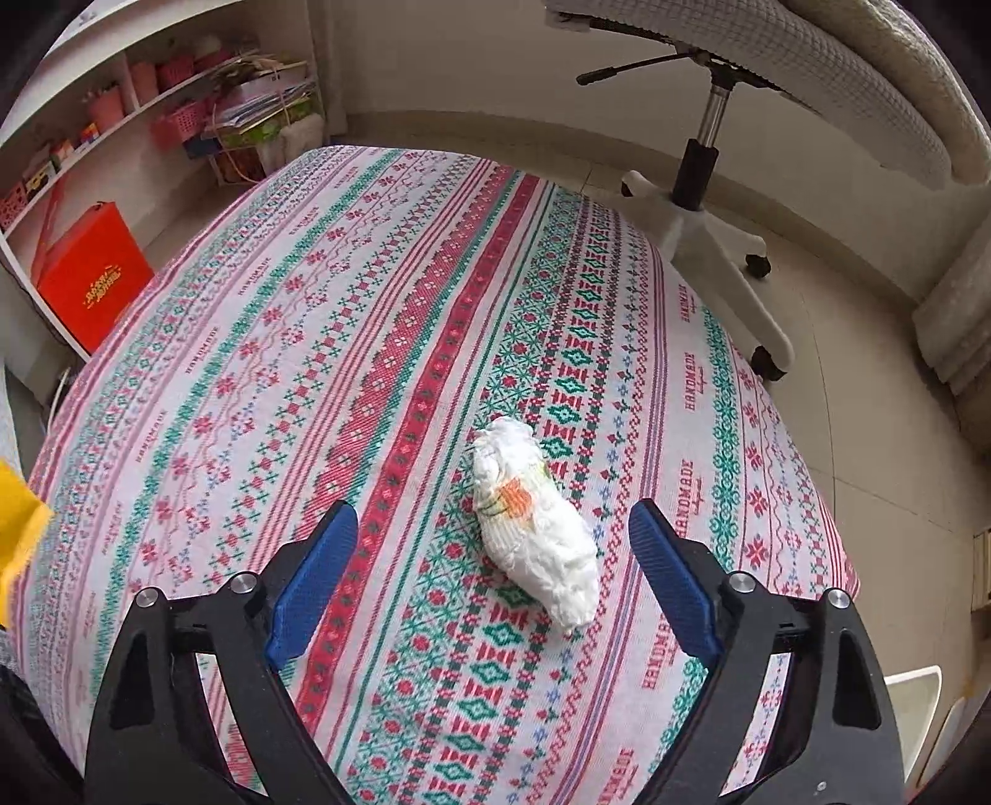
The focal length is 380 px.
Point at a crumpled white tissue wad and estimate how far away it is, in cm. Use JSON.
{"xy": [536, 527], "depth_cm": 13.6}
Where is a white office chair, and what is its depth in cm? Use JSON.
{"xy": [694, 207], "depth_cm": 48.5}
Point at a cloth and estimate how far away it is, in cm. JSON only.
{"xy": [372, 347], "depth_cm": 20.6}
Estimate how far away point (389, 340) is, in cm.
20.8
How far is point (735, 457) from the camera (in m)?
0.177
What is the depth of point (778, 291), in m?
0.658
